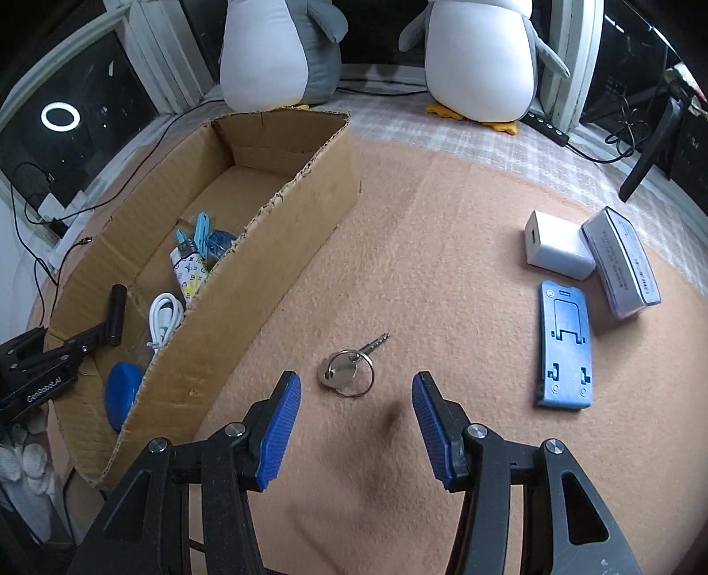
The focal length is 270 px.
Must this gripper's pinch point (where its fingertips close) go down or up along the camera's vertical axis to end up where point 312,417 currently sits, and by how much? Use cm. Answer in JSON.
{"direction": "down", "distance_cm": 2.1}

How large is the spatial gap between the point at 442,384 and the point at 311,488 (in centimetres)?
8.7

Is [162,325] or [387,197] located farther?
[387,197]

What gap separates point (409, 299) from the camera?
15.3cm

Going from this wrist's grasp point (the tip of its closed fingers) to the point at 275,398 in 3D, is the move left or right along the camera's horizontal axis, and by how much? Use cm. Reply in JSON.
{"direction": "left", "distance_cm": 3.1}

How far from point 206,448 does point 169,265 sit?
0.611ft

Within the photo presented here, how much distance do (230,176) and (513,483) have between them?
29.6 centimetres

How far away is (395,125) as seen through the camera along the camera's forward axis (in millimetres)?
238

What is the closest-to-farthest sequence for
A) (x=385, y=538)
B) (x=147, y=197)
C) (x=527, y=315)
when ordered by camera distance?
1. (x=385, y=538)
2. (x=527, y=315)
3. (x=147, y=197)

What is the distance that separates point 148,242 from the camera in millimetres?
194

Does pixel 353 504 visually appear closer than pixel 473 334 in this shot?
Yes

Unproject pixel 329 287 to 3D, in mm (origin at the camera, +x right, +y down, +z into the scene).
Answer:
(-15, -12, 163)

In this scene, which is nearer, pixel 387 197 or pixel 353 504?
pixel 353 504

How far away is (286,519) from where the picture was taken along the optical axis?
4.32 inches

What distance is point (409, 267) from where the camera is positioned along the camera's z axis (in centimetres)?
16.2

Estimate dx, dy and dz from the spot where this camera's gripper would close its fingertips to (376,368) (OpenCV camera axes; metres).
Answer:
(0.010, -0.005, 0.010)

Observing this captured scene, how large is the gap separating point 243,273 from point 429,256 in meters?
0.109

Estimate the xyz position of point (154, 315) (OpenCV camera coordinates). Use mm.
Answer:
(-133, 5, 145)

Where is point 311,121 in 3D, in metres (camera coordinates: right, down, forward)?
(-0.030, -0.124, 0.151)

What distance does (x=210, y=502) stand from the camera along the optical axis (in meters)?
0.046

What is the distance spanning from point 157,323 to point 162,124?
23.02 inches

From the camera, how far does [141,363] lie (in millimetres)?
152

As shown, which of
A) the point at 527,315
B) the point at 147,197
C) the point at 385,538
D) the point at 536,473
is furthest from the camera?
the point at 147,197

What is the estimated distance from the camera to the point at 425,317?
14.7 cm

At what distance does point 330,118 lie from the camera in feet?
0.465

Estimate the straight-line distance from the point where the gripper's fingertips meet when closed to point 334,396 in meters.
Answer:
0.017

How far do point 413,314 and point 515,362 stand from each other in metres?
0.064
